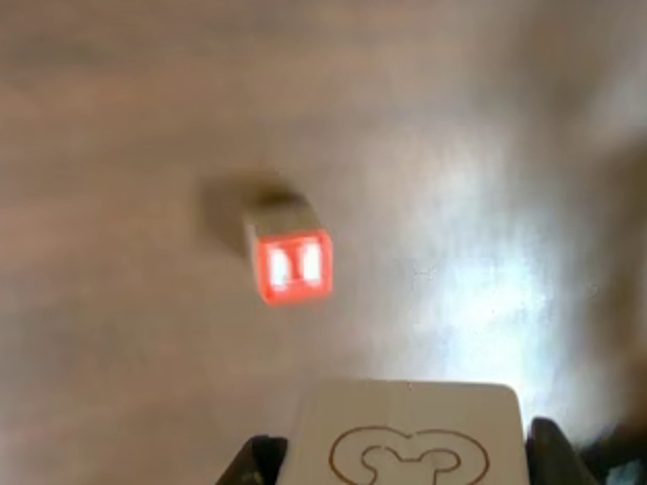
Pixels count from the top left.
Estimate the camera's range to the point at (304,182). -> around 30.3 centimetres
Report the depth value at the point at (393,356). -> around 36.6 centimetres
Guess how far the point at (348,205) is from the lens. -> around 31.4 centimetres
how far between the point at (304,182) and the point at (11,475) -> around 20.1 centimetres
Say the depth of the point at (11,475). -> around 33.8 centimetres
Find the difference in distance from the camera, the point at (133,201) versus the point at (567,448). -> around 20.7 centimetres
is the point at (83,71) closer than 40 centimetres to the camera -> yes
